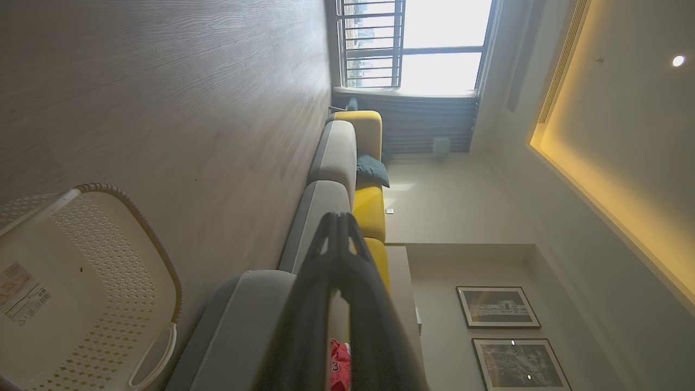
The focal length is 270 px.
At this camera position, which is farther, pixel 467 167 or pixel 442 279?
pixel 467 167

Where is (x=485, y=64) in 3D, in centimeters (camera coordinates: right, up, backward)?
(183.5, 160.1, -339.5)

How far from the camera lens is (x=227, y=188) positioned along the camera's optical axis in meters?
0.92

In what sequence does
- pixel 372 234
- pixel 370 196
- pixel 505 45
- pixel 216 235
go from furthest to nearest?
pixel 505 45
pixel 370 196
pixel 372 234
pixel 216 235

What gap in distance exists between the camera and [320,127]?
2.63 meters

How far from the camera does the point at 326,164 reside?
2.05 meters

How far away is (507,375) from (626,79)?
2.61m

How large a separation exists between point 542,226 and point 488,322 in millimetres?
1199

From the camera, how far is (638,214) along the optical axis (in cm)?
181.6

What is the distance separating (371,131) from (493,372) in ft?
7.65

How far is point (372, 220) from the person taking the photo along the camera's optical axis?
232.4 cm

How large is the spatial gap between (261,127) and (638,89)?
9.737 ft

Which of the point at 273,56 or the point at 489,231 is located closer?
the point at 273,56

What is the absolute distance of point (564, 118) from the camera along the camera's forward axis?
2727 millimetres

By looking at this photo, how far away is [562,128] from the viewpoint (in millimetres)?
2750

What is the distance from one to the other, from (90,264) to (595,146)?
3.41m

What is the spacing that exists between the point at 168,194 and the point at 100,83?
0.27 meters

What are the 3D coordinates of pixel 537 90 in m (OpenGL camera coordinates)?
(2.180, 1.096, -2.927)

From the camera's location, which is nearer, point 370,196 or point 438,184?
point 370,196

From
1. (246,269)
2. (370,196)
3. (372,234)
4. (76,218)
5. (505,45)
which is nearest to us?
(76,218)

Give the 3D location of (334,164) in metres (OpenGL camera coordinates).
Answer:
(-0.084, 0.173, -2.057)

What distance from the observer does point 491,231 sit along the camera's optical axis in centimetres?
258.5

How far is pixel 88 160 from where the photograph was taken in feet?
1.48
